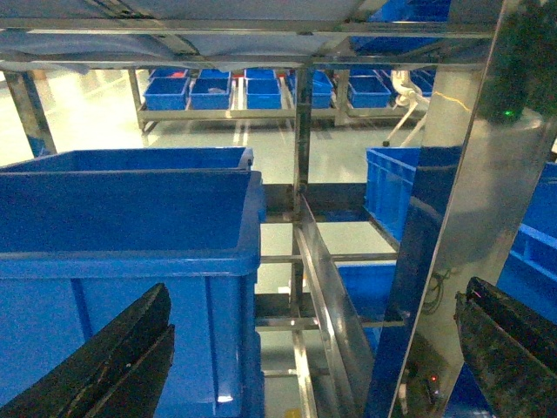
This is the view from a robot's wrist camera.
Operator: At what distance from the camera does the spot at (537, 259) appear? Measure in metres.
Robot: Estimated at 0.305 m.
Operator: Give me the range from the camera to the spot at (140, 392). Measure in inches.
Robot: It's about 3.3 in away.
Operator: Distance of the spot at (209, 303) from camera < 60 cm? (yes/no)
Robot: yes
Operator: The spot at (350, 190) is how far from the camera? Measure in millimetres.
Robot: It's about 954 mm away.
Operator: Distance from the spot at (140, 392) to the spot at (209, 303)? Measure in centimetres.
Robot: approx 19.9 cm
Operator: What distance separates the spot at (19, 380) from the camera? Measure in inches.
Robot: It's roughly 11.8 in from the lens.
